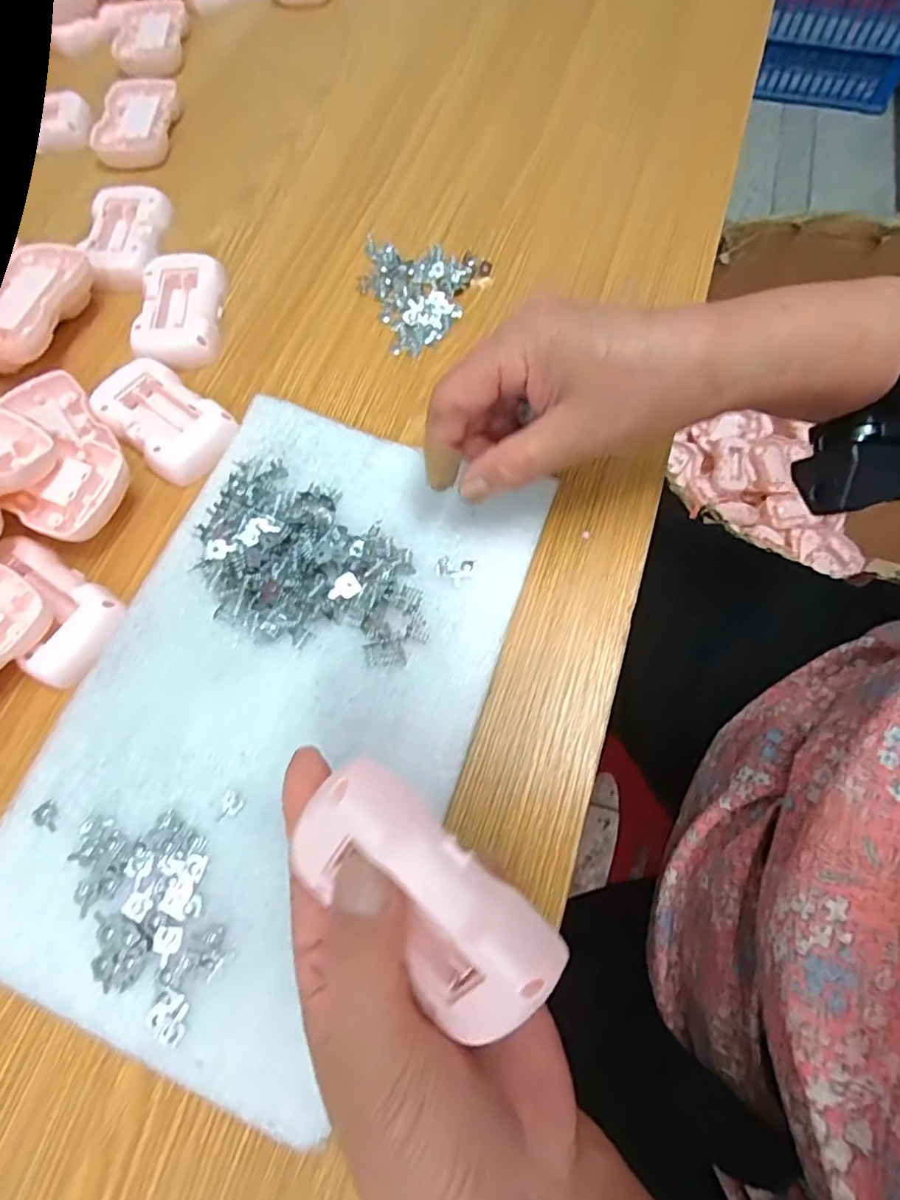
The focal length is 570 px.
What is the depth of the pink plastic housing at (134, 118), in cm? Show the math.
Opposite edges: (93, 124), (174, 124)
Real size ≈ 6.3 cm
Size in pixels = 174 − 93 = 81 px
Distance = focal length × real size / size in pixels = 570 × 6.3 / 81 = 44.3 cm
